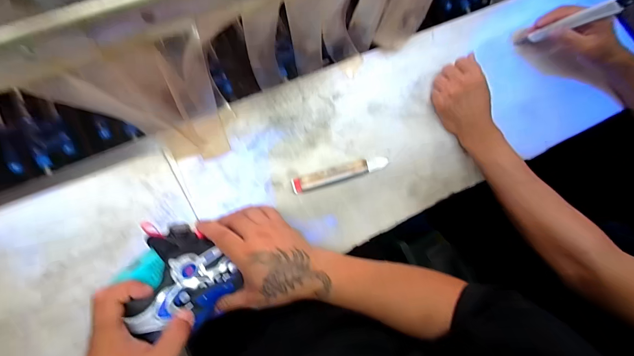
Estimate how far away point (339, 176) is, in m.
0.466
